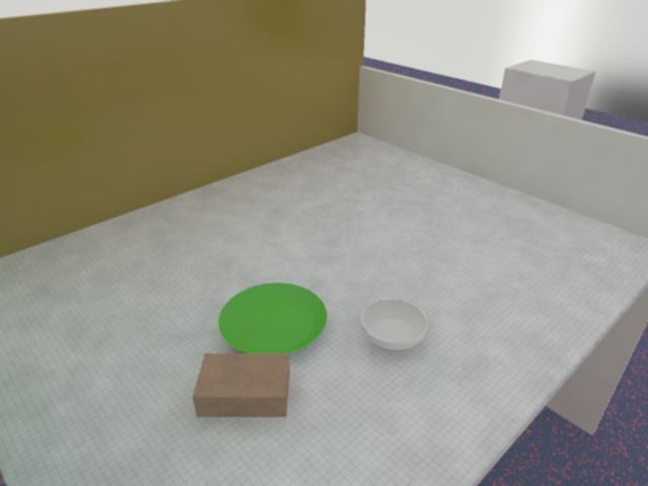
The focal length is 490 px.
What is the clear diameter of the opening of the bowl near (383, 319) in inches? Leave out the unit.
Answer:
4.9
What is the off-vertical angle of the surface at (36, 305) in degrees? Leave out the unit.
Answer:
90
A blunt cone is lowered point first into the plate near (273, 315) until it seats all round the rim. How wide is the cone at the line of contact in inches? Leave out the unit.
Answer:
8.7
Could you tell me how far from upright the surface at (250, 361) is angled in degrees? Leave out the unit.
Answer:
90
